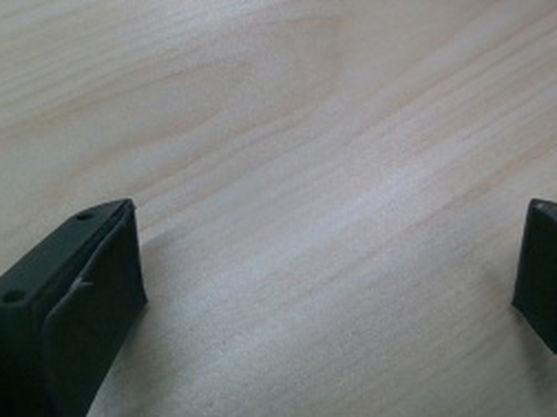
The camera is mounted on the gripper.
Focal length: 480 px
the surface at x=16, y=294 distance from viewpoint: 6 cm
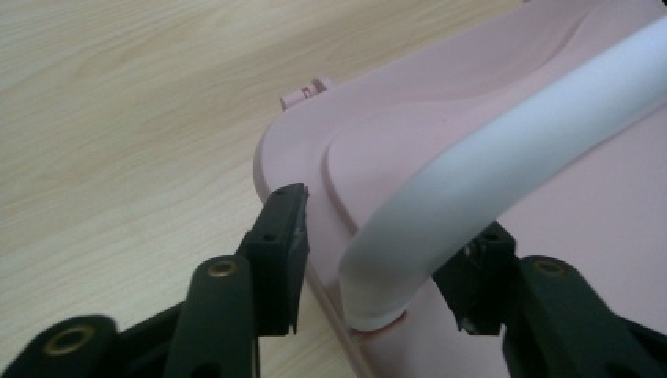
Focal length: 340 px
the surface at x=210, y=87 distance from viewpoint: 27 cm
